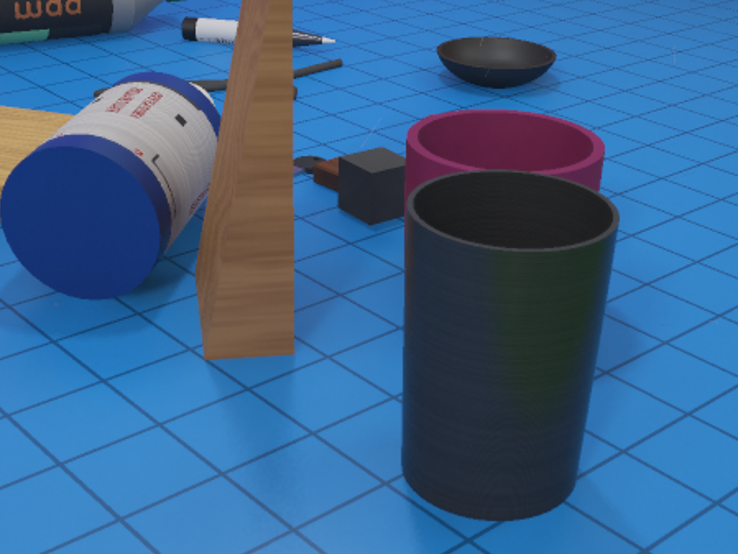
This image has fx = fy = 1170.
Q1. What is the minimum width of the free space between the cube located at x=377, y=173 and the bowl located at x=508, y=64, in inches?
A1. 7.3

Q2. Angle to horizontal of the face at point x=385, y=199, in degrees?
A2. 90

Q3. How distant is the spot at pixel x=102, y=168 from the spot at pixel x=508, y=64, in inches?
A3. 16.4

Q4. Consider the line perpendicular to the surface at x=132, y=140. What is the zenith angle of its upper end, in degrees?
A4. 29

